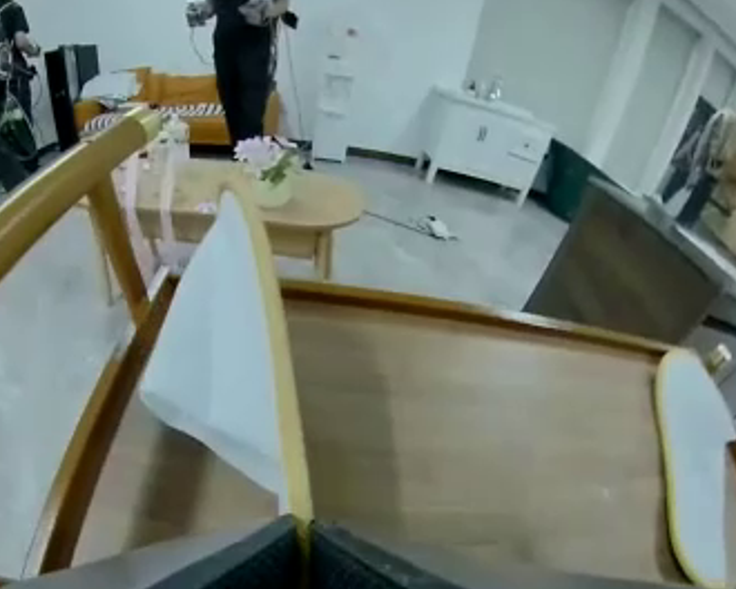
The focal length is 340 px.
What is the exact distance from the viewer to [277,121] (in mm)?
2948

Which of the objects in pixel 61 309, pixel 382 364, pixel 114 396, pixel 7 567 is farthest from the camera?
pixel 61 309

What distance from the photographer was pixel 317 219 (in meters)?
0.943

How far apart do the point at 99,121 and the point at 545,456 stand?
348.2 centimetres

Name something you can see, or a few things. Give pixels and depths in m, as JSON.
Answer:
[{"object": "low oval coffee table", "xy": [295, 208], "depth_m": 0.968}, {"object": "white cabinet", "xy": [489, 139], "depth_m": 2.849}, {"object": "orange sofa", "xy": [175, 88], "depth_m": 2.547}, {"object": "small flowerpot", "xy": [275, 163], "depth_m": 0.876}]

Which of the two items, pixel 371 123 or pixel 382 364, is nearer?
pixel 382 364

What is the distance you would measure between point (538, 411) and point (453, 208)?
100.81 inches

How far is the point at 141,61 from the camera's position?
2458 millimetres

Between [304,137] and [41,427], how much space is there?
3140mm

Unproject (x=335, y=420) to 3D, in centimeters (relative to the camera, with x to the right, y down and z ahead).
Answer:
(-2.0, 8.4, 21.5)

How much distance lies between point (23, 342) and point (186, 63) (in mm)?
2879

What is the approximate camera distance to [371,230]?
203.4cm

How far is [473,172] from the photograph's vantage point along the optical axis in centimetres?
302.9

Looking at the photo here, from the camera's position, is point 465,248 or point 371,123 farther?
point 371,123

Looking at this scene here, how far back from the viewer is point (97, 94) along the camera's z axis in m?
2.271

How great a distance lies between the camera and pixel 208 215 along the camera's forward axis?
0.861 meters

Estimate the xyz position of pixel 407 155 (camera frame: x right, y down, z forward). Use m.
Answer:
(0.400, -1.358, 3.320)

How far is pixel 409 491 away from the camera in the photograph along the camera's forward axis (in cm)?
19.1
